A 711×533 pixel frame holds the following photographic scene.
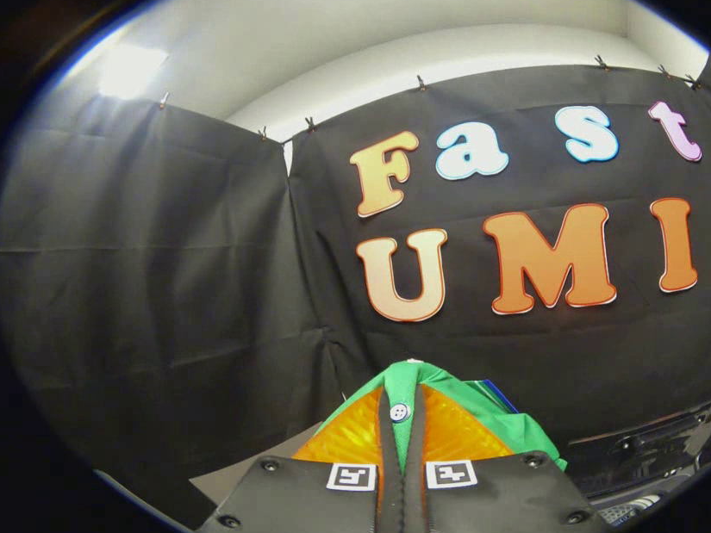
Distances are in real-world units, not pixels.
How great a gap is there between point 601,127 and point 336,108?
1.235m

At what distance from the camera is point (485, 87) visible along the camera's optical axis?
0.820 meters

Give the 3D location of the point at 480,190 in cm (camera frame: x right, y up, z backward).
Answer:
(39.6, 28.8, -82.2)

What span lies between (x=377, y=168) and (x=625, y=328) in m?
1.105

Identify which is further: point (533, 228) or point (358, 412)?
point (533, 228)

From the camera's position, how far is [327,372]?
110.4cm

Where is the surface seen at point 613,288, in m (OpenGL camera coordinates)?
(0.732, -0.066, -0.559)

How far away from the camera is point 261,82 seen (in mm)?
2385

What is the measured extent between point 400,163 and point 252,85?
2769mm

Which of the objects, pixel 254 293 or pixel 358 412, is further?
pixel 254 293

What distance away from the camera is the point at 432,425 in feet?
0.300

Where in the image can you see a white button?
(400, 412)

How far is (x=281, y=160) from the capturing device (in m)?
1.272

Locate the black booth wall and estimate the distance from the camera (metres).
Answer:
(171, 281), 0.779 metres

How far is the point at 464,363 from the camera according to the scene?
85.6cm

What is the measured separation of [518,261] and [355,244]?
614 millimetres

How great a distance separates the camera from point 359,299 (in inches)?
43.70

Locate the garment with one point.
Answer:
(507,425)

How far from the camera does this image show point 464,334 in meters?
0.853

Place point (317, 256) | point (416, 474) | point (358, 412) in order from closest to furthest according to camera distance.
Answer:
point (416, 474) < point (358, 412) < point (317, 256)
